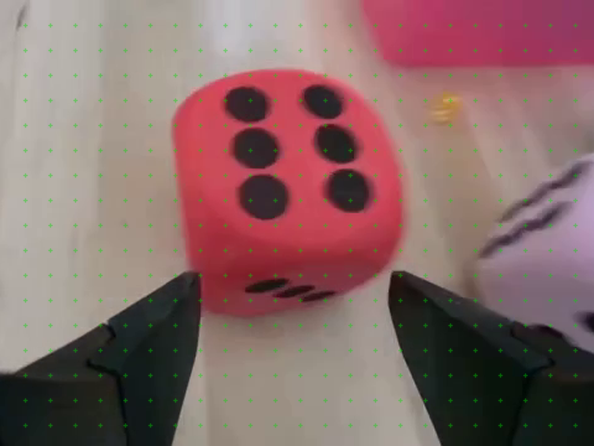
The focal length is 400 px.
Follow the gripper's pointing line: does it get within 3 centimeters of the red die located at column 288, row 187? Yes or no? yes
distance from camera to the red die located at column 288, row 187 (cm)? 13.5 centimeters
